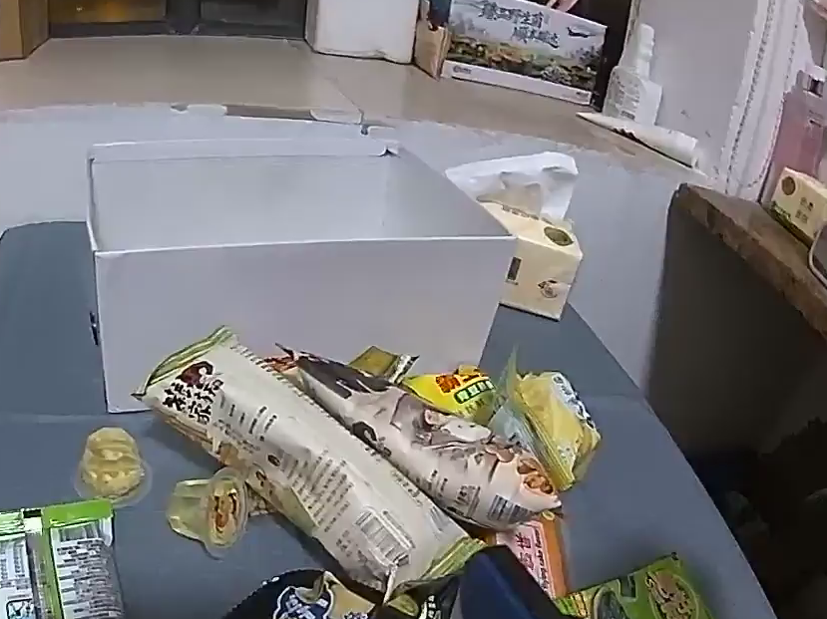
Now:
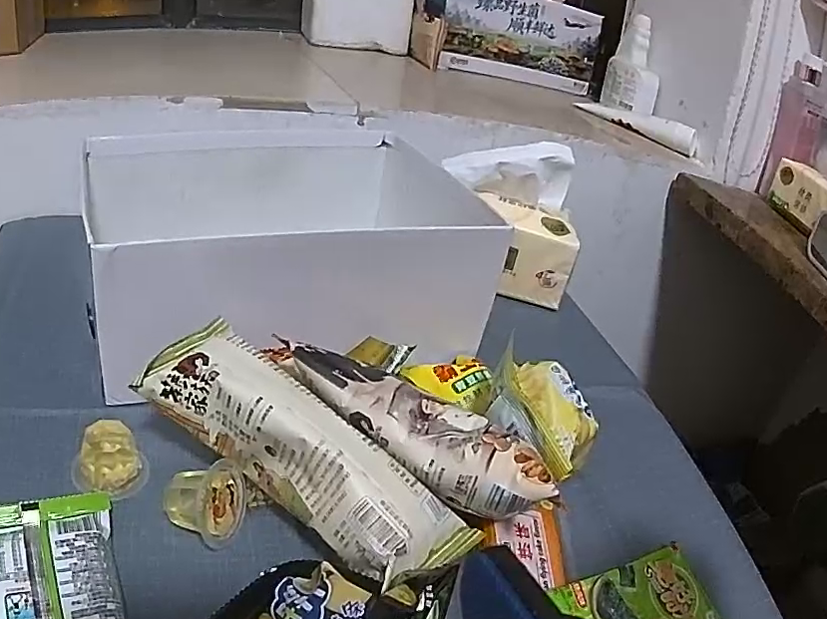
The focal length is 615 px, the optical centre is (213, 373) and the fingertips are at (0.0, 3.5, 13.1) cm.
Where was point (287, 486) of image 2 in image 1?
[290, 496]
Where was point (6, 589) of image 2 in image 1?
[8, 596]
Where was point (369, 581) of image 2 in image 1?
[371, 591]
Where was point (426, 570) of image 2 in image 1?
[428, 580]
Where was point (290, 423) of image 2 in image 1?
[294, 432]
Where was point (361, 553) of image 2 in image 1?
[363, 563]
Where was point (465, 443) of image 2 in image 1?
[468, 453]
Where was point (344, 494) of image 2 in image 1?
[347, 504]
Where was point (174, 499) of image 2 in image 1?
[176, 508]
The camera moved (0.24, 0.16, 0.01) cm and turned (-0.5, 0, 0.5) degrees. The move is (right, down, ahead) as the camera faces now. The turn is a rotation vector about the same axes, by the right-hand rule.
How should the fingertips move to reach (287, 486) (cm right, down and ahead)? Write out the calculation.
In image 1: (290, 496)
Lens distortion: small
Corrected for the turn = (290, 496) rotated by (0.5, 0, -0.5) degrees = (291, 490)
Parallax in x = 291 − 287 = 4 px, too small to triangulate
Depth ≈ 29.6 cm
Right of the camera ≈ 3.7 cm
Down from the camera ≈ 5.6 cm
From the fingertips = (right, down, depth) − fingertips = (3.7, 5.6, 29.6) − (0.0, 3.5, 13.1) = (3.7, 2.1, 16.5) cm
Between the fingers? no
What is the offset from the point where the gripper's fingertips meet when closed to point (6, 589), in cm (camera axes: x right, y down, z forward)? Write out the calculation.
In image 1: (8, 596)
Lens distortion: too large to triangulate
Depth ≈ 27.9 cm
Right of the camera ≈ -10.2 cm
Down from the camera ≈ 10.7 cm
From the fingertips = (right, down, depth) − fingertips = (-10.2, 10.7, 27.9) − (0.0, 3.5, 13.1) = (-10.2, 7.2, 14.8) cm
Between the fingers? no
